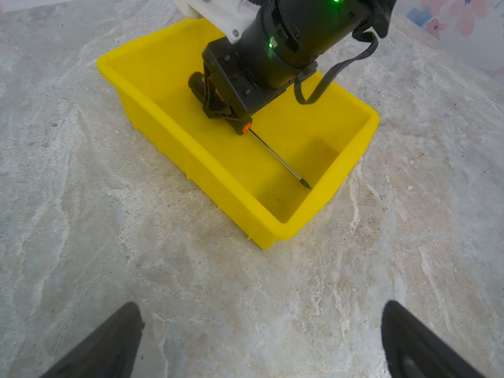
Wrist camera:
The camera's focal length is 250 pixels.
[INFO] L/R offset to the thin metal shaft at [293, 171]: 1.5 in to the right
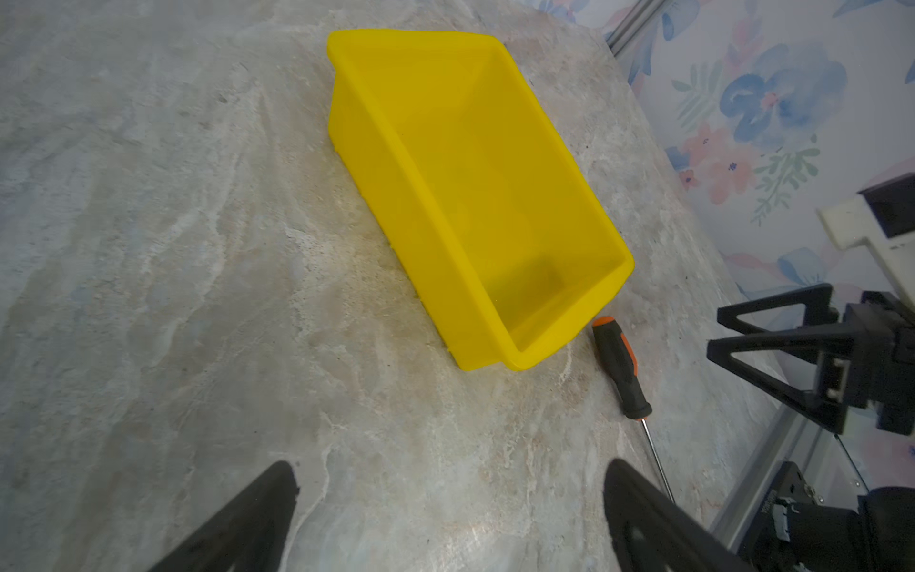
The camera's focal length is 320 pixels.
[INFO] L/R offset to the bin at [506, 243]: 2.3 in to the right
